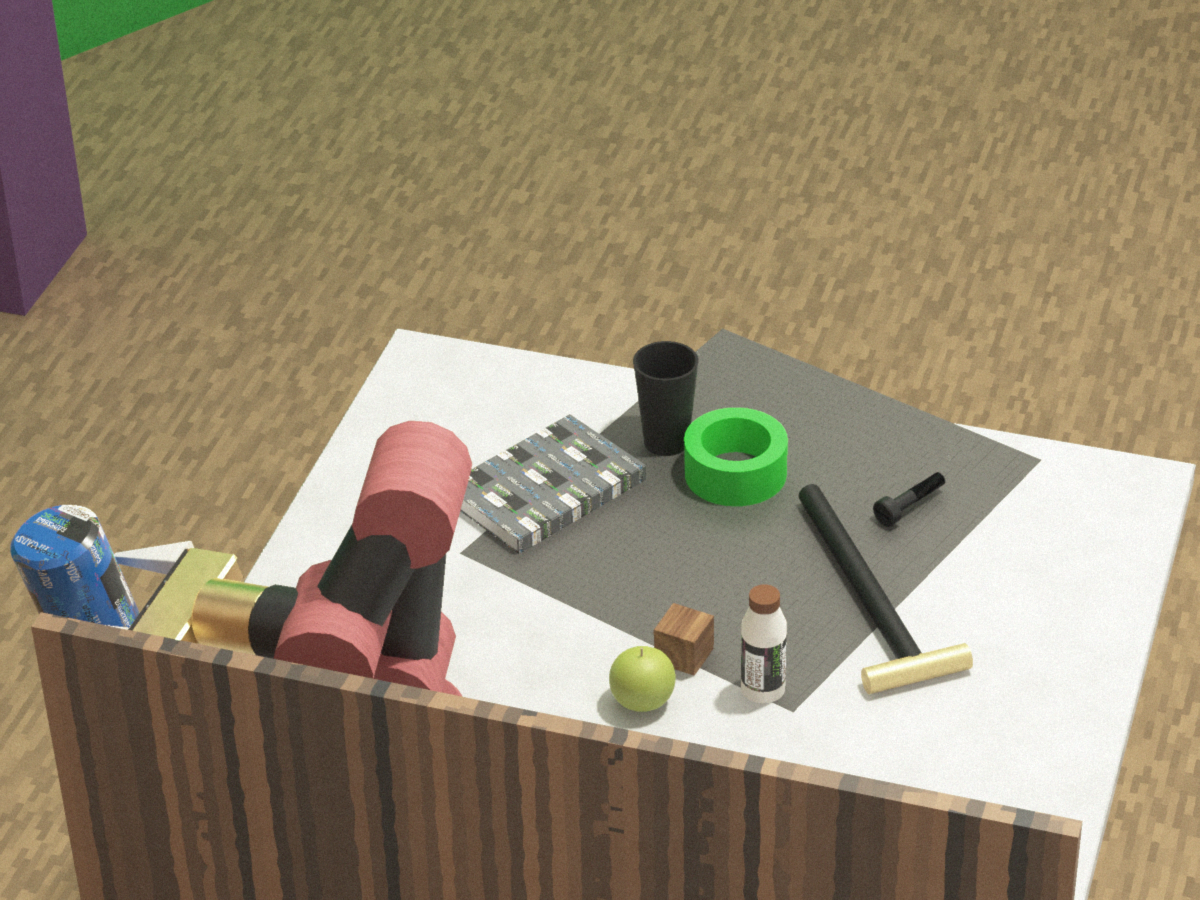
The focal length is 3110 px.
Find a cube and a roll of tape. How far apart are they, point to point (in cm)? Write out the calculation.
Cube: at (685, 637), depth: about 309.7 cm
Roll of tape: at (735, 475), depth: about 330.0 cm
Offset across the image: about 17.0 cm
Depth offset = 330.0 - 309.7 = 20.3 cm
Distance = sqrt(offset across the image^2 + depth offset^2) = sqrt(17.0^2 + 20.3^2) = 26.5 cm
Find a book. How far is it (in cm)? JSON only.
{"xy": [548, 483], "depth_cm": 333.1}
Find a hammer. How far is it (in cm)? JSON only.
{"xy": [880, 609], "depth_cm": 315.5}
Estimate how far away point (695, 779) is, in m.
2.639
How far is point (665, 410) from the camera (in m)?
3.349
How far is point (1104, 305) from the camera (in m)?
5.032
